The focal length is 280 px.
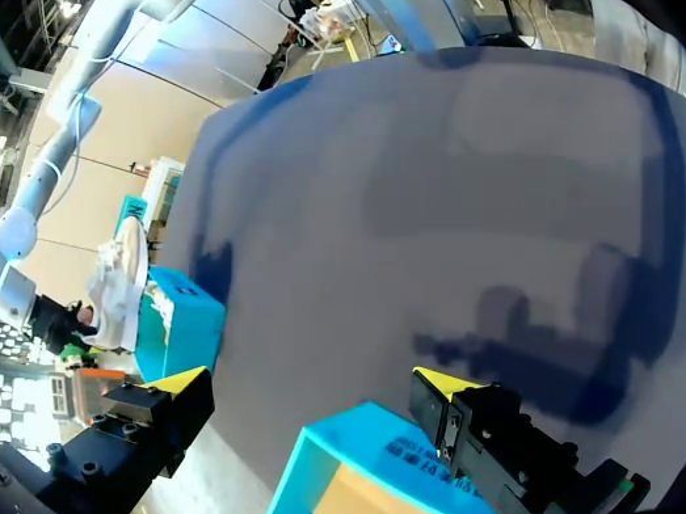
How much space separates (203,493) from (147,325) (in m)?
0.62

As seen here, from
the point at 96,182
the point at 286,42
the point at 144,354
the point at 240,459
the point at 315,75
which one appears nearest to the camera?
the point at 240,459

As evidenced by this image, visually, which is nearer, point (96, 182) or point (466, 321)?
point (466, 321)

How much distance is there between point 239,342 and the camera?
0.56 m

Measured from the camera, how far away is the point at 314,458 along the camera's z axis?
0.937 ft

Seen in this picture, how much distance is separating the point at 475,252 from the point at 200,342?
0.59 m

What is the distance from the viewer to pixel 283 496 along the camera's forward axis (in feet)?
0.85

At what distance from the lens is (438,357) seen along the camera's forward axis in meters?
0.33

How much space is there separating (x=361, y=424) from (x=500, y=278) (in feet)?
0.81

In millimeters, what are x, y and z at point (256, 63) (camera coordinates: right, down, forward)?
(-765, -1874, 2092)

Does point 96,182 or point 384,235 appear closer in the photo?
point 384,235

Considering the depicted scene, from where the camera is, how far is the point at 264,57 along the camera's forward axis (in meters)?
2.12

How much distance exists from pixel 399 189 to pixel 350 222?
0.320 feet

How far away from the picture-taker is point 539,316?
268 millimetres

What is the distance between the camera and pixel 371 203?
440mm

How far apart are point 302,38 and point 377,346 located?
9.075 ft

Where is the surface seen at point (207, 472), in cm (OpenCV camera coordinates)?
(-38.2, 64.5, 56.4)

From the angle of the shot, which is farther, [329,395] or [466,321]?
[329,395]

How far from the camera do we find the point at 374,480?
0.20 meters

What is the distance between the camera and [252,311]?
55.7cm

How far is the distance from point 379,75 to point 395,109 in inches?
4.53

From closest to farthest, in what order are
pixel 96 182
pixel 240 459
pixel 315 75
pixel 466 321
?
pixel 466 321
pixel 240 459
pixel 315 75
pixel 96 182

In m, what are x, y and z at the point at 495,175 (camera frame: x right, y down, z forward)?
(0.213, -0.114, 0.332)
